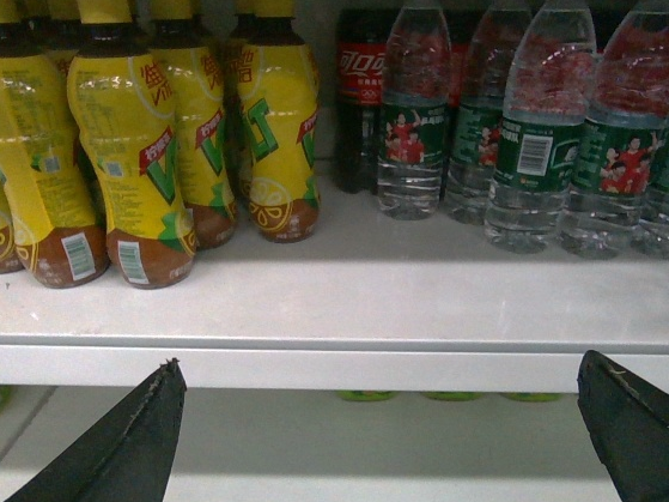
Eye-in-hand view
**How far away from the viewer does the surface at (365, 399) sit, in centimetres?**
62.0 cm or so.

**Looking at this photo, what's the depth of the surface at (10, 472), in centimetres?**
Maybe 52.3 cm.

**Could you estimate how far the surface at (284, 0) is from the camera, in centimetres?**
About 38.0 cm.

